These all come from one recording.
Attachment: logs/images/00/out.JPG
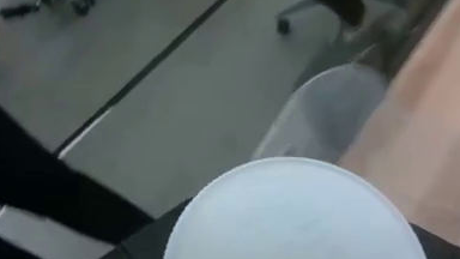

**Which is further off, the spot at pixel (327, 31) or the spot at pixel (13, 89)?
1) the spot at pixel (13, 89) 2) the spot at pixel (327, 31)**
1) the spot at pixel (13, 89)

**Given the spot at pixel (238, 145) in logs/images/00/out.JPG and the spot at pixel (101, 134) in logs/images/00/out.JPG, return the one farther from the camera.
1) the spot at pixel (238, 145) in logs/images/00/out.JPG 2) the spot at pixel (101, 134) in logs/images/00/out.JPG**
2) the spot at pixel (101, 134) in logs/images/00/out.JPG

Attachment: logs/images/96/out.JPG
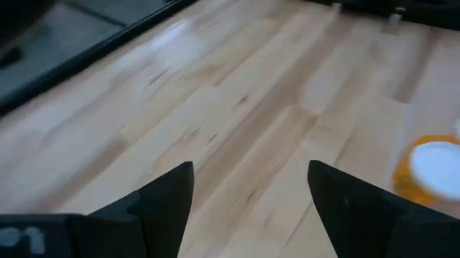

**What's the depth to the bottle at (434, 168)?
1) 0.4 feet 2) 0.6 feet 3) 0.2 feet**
2) 0.6 feet

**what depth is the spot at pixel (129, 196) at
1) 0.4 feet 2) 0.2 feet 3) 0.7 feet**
2) 0.2 feet

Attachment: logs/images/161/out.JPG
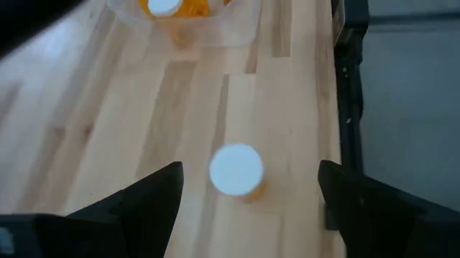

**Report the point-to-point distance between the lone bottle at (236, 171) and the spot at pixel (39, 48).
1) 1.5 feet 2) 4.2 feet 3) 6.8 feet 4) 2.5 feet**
1) 1.5 feet

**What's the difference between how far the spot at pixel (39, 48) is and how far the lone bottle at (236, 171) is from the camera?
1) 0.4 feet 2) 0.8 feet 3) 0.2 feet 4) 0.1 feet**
2) 0.8 feet

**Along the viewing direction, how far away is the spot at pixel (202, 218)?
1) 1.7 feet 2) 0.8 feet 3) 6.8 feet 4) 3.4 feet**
2) 0.8 feet

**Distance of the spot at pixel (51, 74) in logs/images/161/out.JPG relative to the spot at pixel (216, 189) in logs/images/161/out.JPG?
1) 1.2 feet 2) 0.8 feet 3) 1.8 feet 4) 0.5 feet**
1) 1.2 feet

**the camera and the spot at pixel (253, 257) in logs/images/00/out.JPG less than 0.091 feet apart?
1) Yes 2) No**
2) No

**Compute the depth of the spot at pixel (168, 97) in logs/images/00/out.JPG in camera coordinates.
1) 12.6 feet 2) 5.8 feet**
2) 5.8 feet

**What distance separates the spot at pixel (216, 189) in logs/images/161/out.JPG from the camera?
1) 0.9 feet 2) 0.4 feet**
1) 0.9 feet

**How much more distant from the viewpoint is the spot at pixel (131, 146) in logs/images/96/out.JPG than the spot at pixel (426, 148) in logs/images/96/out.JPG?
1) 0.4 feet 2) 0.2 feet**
1) 0.4 feet

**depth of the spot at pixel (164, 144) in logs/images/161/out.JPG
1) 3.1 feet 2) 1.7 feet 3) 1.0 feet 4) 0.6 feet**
3) 1.0 feet

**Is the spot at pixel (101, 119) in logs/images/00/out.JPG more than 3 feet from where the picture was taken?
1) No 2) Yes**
2) Yes

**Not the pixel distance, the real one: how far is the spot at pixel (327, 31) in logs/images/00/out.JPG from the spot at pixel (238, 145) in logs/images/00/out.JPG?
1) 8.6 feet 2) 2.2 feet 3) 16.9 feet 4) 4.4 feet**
2) 2.2 feet

